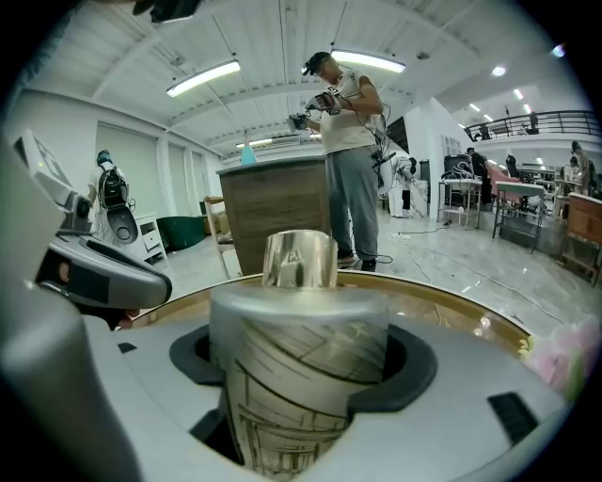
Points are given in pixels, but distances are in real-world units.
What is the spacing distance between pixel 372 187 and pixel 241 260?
0.849 m

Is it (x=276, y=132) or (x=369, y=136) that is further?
(x=276, y=132)

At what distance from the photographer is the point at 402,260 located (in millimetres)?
1070

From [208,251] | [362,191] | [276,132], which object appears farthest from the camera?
[276,132]

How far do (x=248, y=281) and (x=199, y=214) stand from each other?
4.441 meters

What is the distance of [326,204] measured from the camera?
0.618 meters

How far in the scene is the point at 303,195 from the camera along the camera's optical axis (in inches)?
23.65

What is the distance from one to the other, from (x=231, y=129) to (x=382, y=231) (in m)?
4.549

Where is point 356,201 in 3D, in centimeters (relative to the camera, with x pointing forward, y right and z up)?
(84.1, 34.2, 22.1)

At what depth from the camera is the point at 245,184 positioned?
0.569 meters

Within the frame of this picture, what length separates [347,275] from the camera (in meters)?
0.225

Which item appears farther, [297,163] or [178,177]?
[178,177]

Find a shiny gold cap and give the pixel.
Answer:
(299, 259)

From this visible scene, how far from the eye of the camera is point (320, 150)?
456.8 cm

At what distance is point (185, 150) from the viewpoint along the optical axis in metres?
2.862

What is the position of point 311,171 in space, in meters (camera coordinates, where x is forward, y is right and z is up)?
(0.574, 0.046, 0.280)

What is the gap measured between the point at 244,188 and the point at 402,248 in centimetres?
150.6

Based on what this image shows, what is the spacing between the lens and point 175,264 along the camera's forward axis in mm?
1636

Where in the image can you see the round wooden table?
[469,314]
